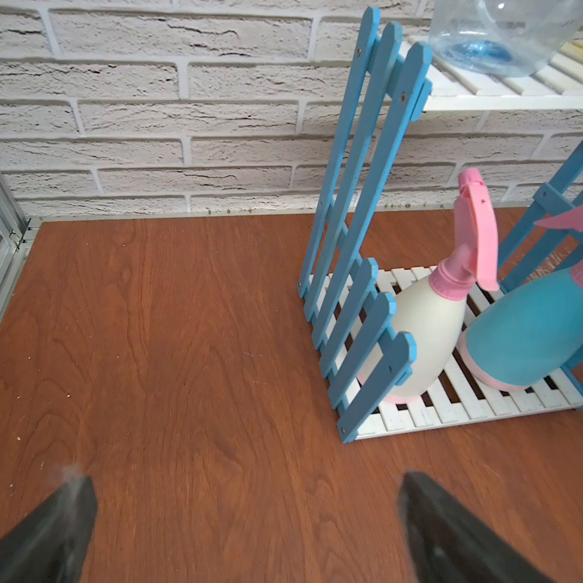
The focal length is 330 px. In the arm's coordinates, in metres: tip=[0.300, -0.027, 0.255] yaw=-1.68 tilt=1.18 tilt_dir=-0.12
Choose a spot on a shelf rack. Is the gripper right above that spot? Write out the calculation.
Shelf rack: at (414, 77)
Spot straight below the gripper: (237, 562)
Gap right in the image ≈ 0.097 m
Gap up in the image ≈ 0.200 m
Image right, in the arm's axes = (cos(yaw), sin(yaw)) = (cos(-1.68), sin(-1.68)) = (-0.109, -0.994)
Image up, in the arm's axes = (-sin(yaw), cos(yaw)) = (0.994, -0.109)
Move = gap right * image right + gap up * image up = 0.097 * (-0.109, -0.994) + 0.200 * (0.994, -0.109) = (0.188, -0.118) m
Goal = tip + move = (0.300, -0.027) + (0.188, -0.118) = (0.488, -0.145) m
Length of the move = sqrt(0.188^2 + (-0.118)^2) = 0.222 m
Lined up (within 0.02 m)? 0.222 >= 0.02, so no
